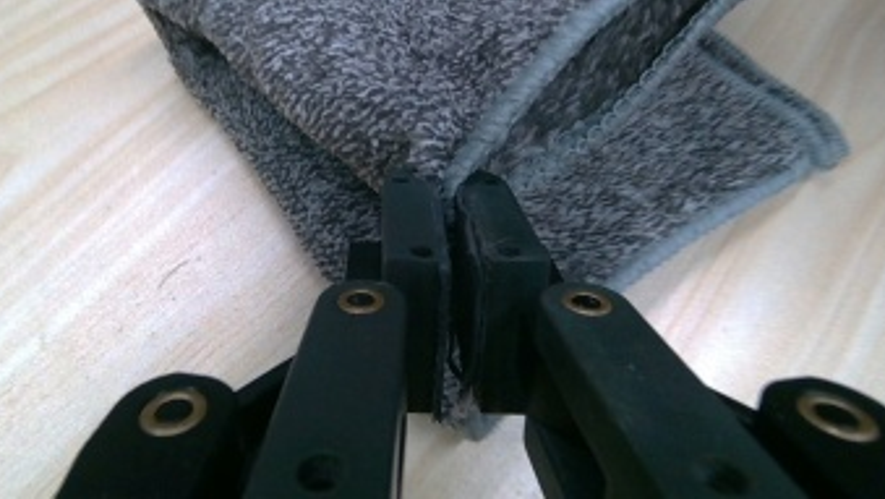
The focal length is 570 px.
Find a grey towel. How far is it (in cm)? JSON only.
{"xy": [447, 22], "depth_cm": 13.1}
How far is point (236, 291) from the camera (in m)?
0.14
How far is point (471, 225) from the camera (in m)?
0.09
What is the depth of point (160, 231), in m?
0.15
